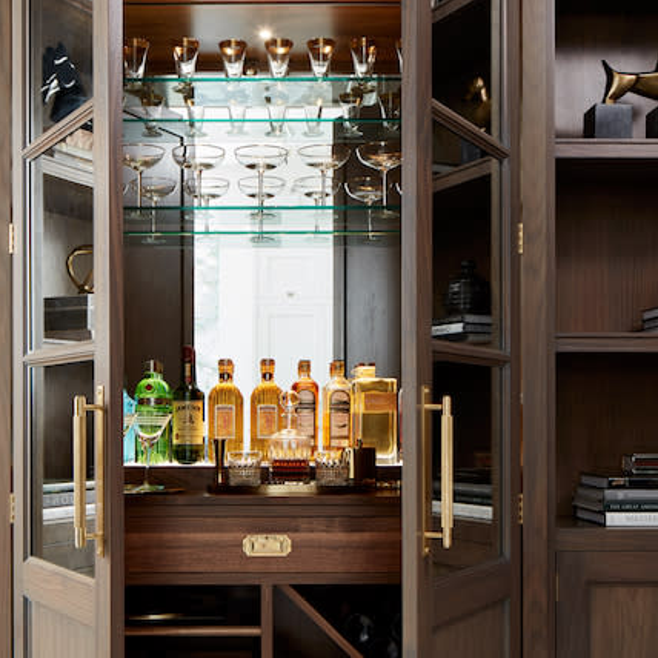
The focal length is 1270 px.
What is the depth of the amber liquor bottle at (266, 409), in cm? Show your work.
Edge pixels: (267, 358), (267, 461)
Physical size ~ 26.0 cm
Size in pixels = 461 - 358 = 103 px
Depth = focal length * physical size / size in pixels = 1270 * 26.0 / 103 = 320.6 cm
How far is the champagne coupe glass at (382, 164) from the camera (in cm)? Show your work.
Edge pixels: (356, 148), (388, 208)
Physical size ~ 17.0 cm
Size in pixels = sqrt((388 - 356)**2 + (208 - 148)**2) = 68 px
Depth = focal length * physical size / size in pixels = 1270 * 17.0 / 68 = 317.5 cm
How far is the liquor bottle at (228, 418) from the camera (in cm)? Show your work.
Edge pixels: (225, 358), (224, 465)
Physical size ~ 27.2 cm
Size in pixels = sqrt((225 - 224)**2 + (465 - 358)**2) = 107 px
Depth = focal length * physical size / size in pixels = 1270 * 27.2 / 107 = 322.8 cm
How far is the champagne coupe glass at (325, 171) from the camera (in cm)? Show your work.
Edge pixels: (296, 152), (350, 152)
Physical size ~ 13.6 cm
Size in pixels = 350 - 296 = 54 px
Depth = focal length * physical size / size in pixels = 1270 * 13.6 / 54 = 319.9 cm
